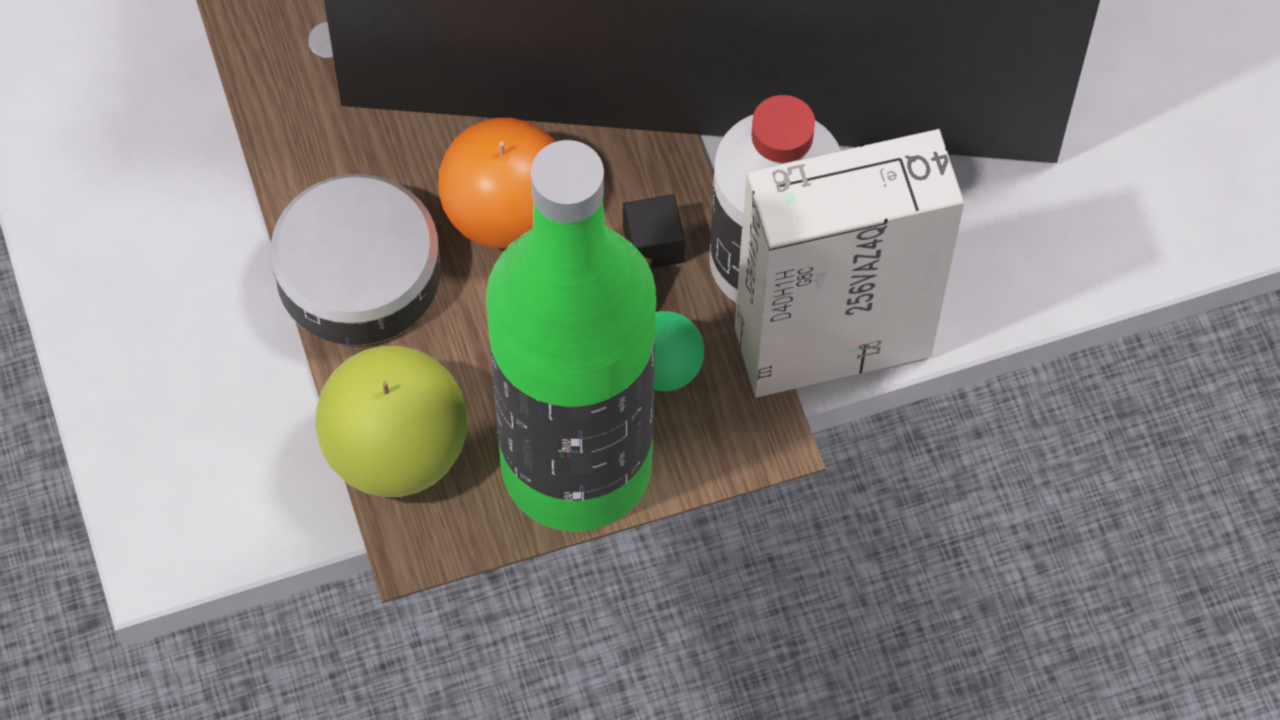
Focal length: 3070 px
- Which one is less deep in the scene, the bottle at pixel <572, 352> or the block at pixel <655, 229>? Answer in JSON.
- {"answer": "bottle"}
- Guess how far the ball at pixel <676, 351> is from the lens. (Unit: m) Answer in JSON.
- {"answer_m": 1.53}
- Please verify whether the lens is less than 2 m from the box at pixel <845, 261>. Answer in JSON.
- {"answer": true}
